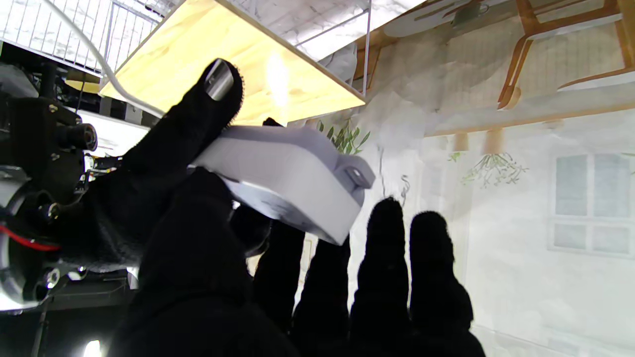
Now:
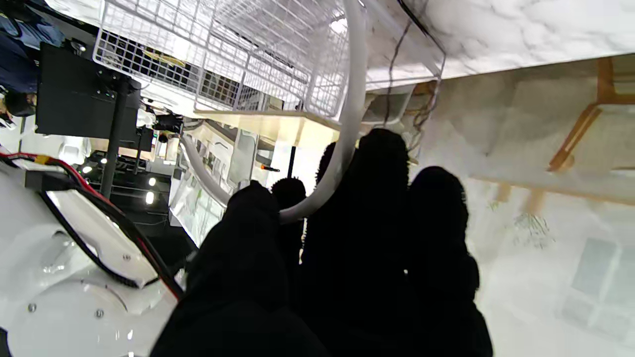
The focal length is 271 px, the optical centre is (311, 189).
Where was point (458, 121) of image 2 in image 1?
[402, 89]
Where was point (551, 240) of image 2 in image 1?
[522, 171]
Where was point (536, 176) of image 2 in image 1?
[488, 116]
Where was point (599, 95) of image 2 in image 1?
[525, 29]
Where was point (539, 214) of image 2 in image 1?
[502, 151]
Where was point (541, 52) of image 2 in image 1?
out of view
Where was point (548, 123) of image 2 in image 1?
[486, 66]
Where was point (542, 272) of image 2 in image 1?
[522, 208]
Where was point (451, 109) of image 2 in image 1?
[393, 80]
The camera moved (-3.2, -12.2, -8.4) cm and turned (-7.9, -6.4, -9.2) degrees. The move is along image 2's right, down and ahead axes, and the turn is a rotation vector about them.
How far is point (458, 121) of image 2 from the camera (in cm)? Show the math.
In image 1: (402, 89)
Lens distortion: small
Corrected for the turn = (402, 89) rotated by (7.9, 6.4, 9.2) degrees = (464, 58)
Parallax in y = 58 − 121 = -63 px
Pixels from centre = 58 − 189 = -131 px
Depth = (focal length × move down − pixels from centre × move ahead) ÷ parallax = (271 × (-12.2) − (-131) × (-8.4)) ÷ (-63) = (-3306.2 − 1100.4) ÷ (-63) = -4406.6 ÷ (-63) = 69.9 cm
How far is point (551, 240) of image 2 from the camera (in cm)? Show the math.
In image 1: (522, 171)
Lens distortion: small
Corrected for the turn = (522, 171) rotated by (7.9, 6.4, 9.2) degrees = (582, 170)
Parallax in y = 170 − 240 = -70 px
Pixels from centre = 170 − 189 = -19 px
Depth = (focal length × move down − pixels from centre × move ahead) ÷ parallax = (271 × (-12.2) − (-19) × (-8.4)) ÷ (-70) = (-3306.2 − 159.6) ÷ (-70) = -3465.8 ÷ (-70) = 49.5 cm
